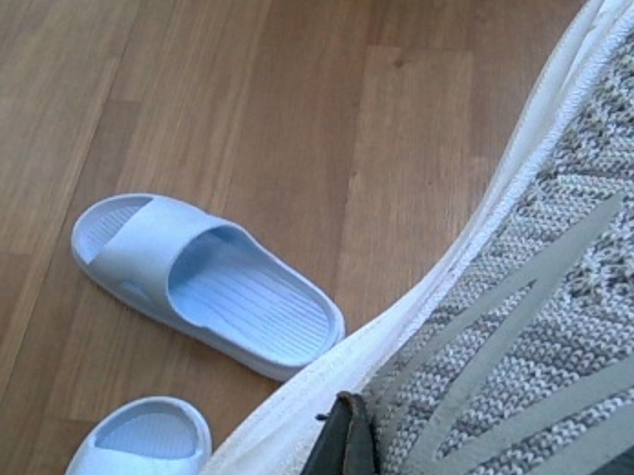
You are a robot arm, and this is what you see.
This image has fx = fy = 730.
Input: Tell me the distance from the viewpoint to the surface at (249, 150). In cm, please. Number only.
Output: 67.3
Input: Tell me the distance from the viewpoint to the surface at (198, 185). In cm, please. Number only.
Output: 65.6
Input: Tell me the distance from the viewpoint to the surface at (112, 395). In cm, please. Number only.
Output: 56.0
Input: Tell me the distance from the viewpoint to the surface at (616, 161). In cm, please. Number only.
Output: 10.9
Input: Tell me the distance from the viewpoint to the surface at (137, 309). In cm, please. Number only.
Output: 58.6
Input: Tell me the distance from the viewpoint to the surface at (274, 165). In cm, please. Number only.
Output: 66.4
